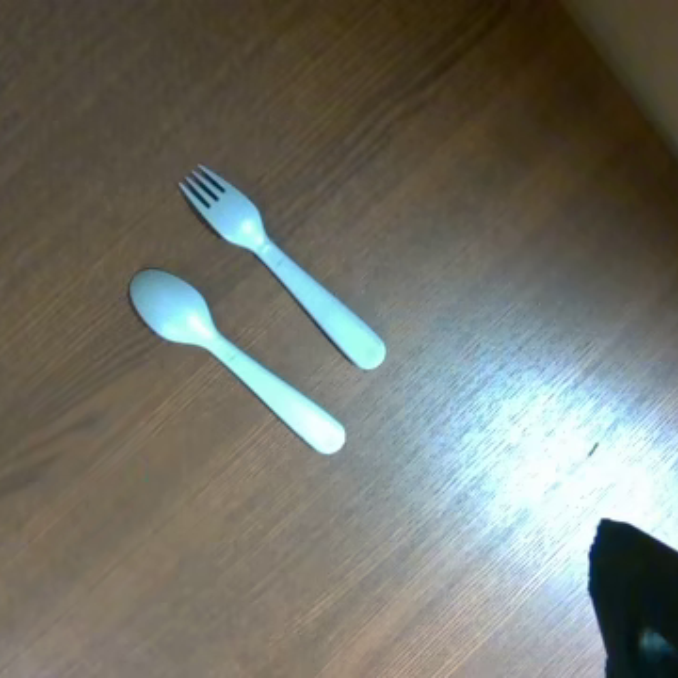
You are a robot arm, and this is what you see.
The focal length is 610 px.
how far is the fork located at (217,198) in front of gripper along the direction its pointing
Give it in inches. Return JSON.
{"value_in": 11.1}
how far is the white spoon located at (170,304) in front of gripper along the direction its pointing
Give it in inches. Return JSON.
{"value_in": 10.1}
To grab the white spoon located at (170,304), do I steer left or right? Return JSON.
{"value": "left"}
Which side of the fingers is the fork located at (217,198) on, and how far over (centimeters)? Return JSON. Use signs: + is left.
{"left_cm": 2.9}
